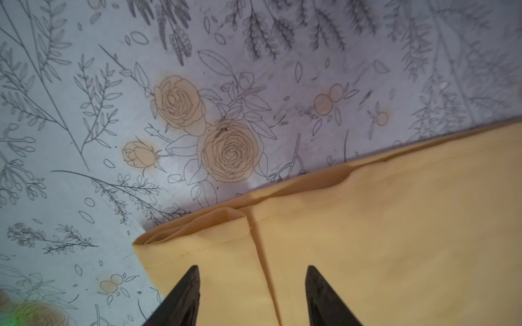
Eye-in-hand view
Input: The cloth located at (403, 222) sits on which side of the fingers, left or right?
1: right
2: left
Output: 1
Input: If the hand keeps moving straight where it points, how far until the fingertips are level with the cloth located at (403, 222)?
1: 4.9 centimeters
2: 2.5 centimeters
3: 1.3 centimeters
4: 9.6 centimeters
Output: 1
